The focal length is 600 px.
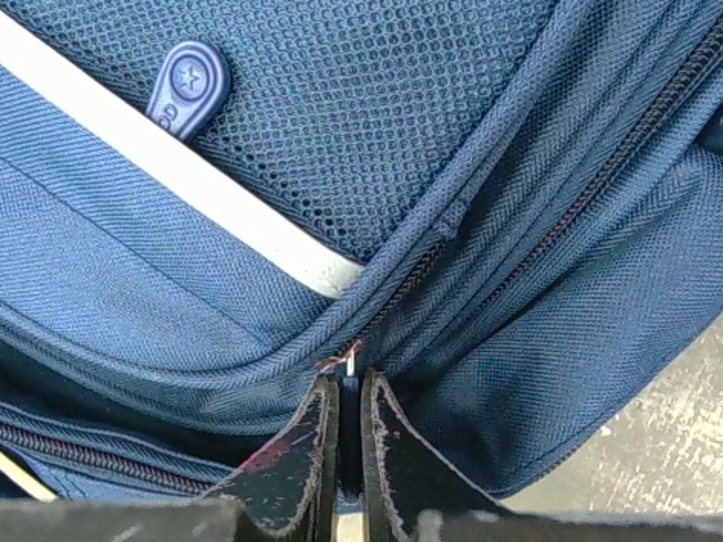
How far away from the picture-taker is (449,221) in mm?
116

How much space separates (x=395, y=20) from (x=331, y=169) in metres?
0.028

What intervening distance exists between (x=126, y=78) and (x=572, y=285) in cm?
10.7

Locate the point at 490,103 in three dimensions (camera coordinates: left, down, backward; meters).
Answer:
(-0.023, -0.030, -0.109)

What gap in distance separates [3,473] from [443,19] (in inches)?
7.06

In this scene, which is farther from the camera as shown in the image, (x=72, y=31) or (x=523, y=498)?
(x=523, y=498)

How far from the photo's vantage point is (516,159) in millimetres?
121

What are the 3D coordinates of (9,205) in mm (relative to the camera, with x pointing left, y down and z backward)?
(80, -15, -139)

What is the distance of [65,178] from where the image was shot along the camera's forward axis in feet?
0.424

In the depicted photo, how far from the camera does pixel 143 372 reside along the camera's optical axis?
0.139 metres

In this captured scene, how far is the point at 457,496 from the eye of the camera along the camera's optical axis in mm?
77

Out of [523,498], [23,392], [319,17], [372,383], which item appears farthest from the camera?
[523,498]

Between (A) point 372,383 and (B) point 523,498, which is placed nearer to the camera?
(A) point 372,383

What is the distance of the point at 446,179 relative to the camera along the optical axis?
11.1cm

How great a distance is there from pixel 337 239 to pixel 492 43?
4.5cm

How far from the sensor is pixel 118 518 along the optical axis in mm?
34

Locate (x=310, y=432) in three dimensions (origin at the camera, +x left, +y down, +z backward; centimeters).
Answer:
(0.9, 2.8, -10.4)

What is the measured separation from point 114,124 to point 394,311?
2.67 inches

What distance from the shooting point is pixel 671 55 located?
0.419 ft

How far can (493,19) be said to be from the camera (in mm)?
105

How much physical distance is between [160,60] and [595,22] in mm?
80

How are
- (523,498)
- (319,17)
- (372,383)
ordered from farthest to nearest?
(523,498)
(372,383)
(319,17)
